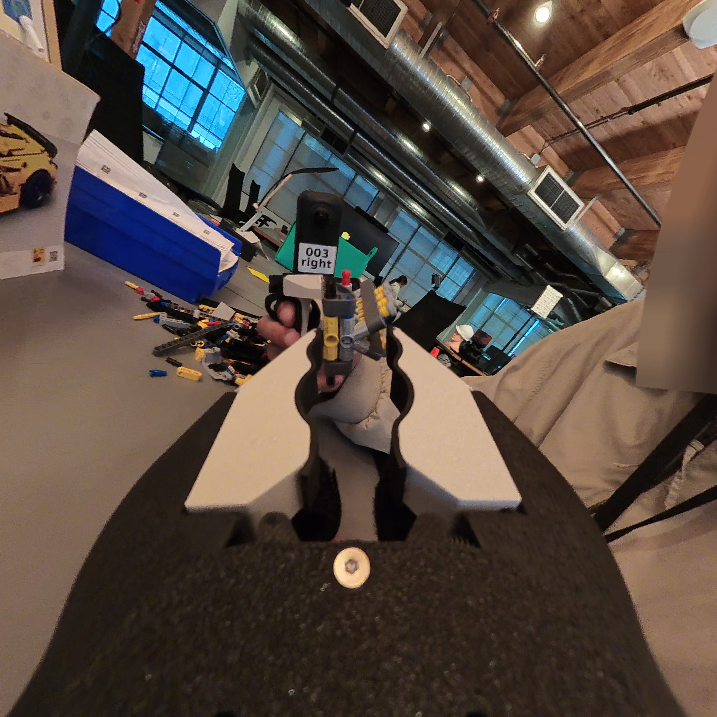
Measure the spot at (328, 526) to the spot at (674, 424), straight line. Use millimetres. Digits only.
342
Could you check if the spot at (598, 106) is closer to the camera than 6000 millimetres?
Yes.
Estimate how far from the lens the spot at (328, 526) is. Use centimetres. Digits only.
26.6
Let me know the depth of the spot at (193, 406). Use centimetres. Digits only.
29.7
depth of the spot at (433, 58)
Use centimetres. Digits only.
330.9
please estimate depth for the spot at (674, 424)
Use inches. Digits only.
11.4
